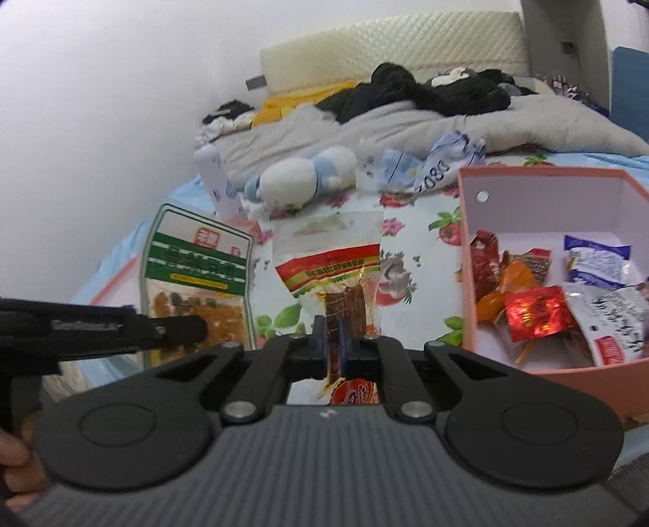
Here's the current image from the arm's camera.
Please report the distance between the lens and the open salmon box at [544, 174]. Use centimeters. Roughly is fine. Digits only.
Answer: 35
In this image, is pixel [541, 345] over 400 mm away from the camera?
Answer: No.
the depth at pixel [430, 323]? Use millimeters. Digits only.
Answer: 340
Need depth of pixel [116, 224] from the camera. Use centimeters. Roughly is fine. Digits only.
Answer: 129
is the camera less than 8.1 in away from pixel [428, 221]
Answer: No.
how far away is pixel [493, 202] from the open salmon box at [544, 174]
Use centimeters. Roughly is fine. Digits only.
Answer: 10
